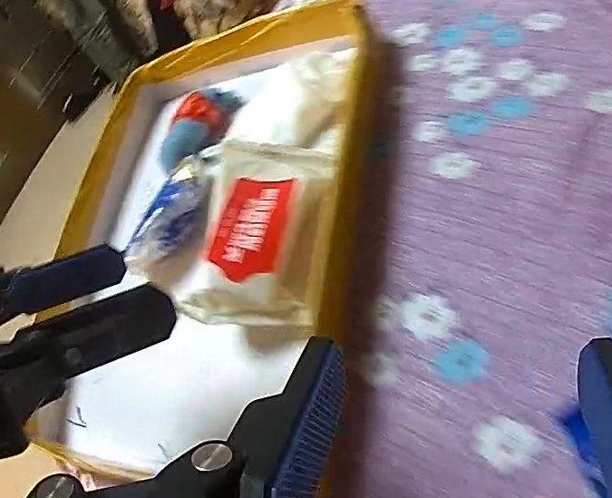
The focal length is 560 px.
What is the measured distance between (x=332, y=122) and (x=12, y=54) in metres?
2.999

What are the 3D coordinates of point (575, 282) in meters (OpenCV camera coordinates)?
(0.118, 0.016, 0.227)

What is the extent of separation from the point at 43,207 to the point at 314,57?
2.541m

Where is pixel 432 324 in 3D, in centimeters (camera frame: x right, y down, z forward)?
(5.9, 3.6, 25.9)

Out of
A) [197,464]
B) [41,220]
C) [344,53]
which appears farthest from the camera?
[41,220]

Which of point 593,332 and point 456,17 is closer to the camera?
point 593,332

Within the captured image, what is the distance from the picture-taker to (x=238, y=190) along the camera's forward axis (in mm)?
323

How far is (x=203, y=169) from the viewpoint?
0.361 meters

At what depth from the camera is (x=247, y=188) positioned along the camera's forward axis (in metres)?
0.325

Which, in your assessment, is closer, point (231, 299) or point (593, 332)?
point (593, 332)

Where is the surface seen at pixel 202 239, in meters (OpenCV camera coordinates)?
(-0.070, -0.006, 0.371)

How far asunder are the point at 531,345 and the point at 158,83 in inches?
15.02

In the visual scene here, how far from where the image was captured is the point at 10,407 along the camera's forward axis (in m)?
0.125

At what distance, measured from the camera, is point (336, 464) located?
0.253 meters

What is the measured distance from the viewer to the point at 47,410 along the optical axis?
358mm

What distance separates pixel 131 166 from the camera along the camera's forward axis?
45.9 centimetres

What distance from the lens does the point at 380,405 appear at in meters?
0.255

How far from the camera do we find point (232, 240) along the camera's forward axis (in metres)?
0.297

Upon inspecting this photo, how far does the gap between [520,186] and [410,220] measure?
6.2 centimetres

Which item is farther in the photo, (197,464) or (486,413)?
(486,413)

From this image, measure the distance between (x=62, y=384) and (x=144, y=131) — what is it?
1.164 ft

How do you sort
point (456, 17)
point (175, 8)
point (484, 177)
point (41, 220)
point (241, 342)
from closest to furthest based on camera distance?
point (484, 177)
point (241, 342)
point (456, 17)
point (175, 8)
point (41, 220)

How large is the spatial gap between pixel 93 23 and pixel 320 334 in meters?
2.221
